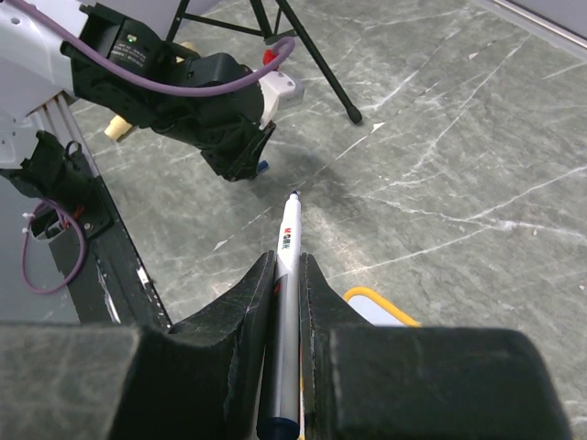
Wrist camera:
If I drew a straight line from the spot at (x=216, y=42) to the white marker seen at (x=286, y=303), how long would it be?
746 mm
How far would I have to move to get from the spot at (x=449, y=108) to the spot at (x=89, y=83) in a straight line?
473 mm
When you look at this photo, can you tell me which of the two, the spot at (x=132, y=406) or the white marker seen at (x=286, y=303), is positioned farther away from the camera that took it?
the white marker seen at (x=286, y=303)
quick q: the spot at (x=89, y=83) under 500 mm from the cam?
yep
Checking: how far is the spot at (x=453, y=90) from the spot at (x=368, y=117)?
136 mm
